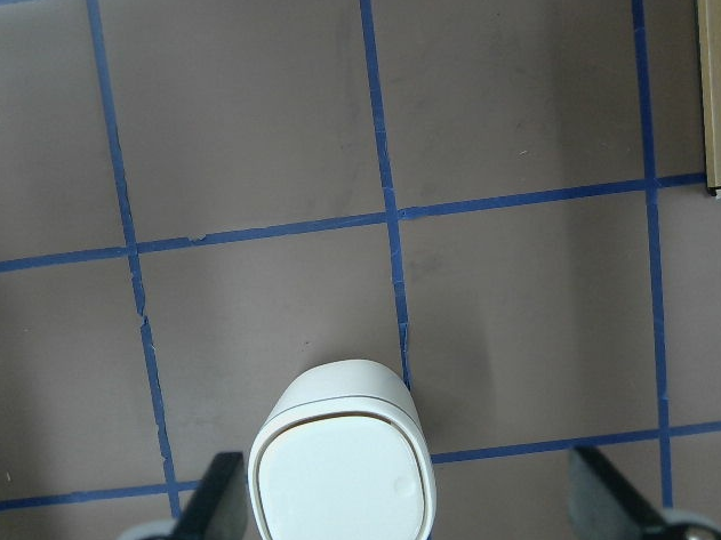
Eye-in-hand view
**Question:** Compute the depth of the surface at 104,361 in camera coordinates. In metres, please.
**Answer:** It's about 0.507 metres away.

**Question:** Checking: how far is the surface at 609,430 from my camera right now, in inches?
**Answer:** 19.8 inches or so.

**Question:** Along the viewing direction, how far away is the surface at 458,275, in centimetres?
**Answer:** The depth is 48.9 centimetres.

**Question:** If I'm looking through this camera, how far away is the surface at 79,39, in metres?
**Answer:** Around 0.468 metres.

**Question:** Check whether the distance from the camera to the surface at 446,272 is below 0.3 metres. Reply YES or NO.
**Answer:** NO

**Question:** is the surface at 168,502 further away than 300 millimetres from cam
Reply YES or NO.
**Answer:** YES

